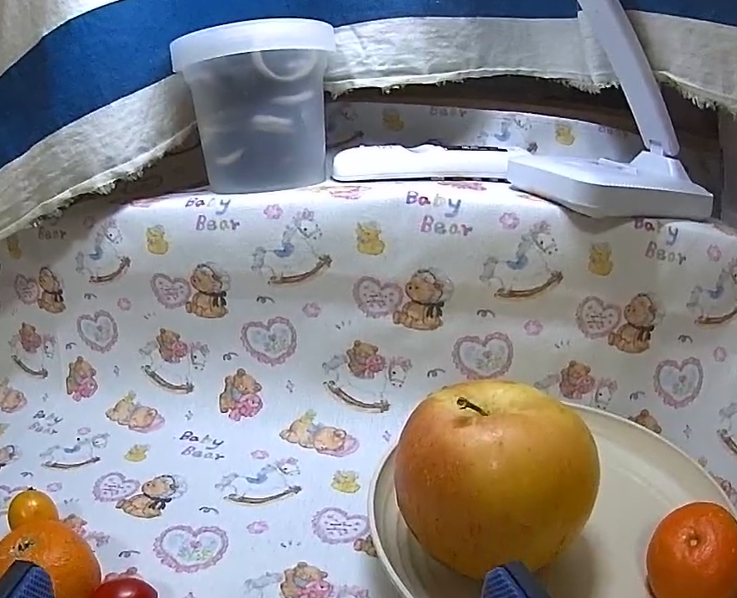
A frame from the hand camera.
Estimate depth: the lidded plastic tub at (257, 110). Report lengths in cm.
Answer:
29.2 centimetres
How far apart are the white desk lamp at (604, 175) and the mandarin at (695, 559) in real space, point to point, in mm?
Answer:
197 millimetres
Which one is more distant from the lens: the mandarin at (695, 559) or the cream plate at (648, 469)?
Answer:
the cream plate
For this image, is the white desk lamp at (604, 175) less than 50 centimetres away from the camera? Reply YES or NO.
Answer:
YES
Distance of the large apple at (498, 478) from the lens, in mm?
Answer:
167 millimetres
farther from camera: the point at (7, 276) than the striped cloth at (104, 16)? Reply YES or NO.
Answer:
YES
